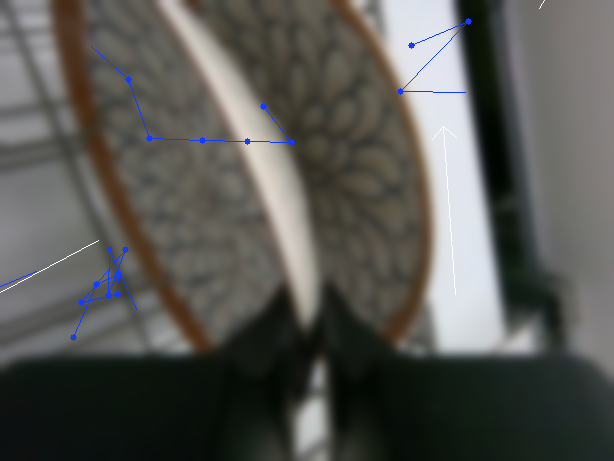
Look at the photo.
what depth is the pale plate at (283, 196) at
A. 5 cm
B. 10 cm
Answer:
B
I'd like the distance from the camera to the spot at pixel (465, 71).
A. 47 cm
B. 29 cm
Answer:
A
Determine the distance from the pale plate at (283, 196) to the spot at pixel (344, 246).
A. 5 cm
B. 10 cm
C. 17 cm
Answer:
B
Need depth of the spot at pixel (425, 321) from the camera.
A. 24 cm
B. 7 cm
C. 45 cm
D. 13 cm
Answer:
A
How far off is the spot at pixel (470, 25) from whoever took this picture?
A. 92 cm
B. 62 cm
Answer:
B
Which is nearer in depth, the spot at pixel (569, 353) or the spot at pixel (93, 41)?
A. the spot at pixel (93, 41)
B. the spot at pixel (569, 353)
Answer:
A
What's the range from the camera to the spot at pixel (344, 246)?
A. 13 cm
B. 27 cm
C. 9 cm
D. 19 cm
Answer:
D
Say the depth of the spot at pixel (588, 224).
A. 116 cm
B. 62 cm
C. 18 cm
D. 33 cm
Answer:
B
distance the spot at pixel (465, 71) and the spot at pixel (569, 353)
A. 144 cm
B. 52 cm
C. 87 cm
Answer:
B
